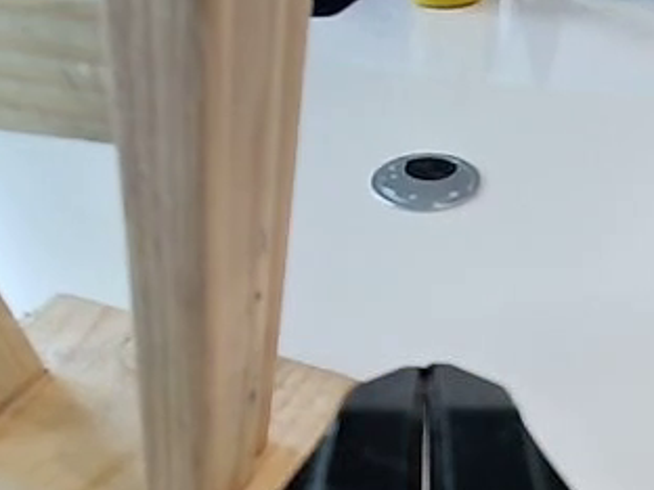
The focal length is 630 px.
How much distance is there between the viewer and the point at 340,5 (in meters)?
0.643

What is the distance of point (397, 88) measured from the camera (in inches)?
18.36

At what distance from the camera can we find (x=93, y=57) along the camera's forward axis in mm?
127

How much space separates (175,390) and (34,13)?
0.238ft

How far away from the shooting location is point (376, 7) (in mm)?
634

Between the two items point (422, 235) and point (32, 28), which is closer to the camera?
point (32, 28)

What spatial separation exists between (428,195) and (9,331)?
204mm

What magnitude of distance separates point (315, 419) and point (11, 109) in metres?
0.108

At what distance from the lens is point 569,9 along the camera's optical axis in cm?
58.2

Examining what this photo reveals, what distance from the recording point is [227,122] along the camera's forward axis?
0.110 metres

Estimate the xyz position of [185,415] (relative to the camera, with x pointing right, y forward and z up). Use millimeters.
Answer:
(-30, 137, -37)

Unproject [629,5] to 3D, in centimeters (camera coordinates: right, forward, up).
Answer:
(26.4, 57.3, 20.6)

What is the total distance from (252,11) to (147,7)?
0.048 ft

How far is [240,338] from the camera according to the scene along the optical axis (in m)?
0.136

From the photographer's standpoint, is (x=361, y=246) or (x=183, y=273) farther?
(x=361, y=246)

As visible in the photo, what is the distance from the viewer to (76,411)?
20.7 cm

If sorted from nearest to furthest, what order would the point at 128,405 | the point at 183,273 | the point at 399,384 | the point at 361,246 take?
1. the point at 399,384
2. the point at 183,273
3. the point at 128,405
4. the point at 361,246

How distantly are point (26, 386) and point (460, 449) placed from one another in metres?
0.184

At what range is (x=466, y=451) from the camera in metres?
0.071

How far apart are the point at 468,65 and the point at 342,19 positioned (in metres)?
0.157

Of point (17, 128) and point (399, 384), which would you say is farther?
point (17, 128)

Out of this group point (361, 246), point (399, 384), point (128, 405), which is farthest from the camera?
point (361, 246)

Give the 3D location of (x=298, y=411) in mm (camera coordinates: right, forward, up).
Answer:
(-9, 192, -51)
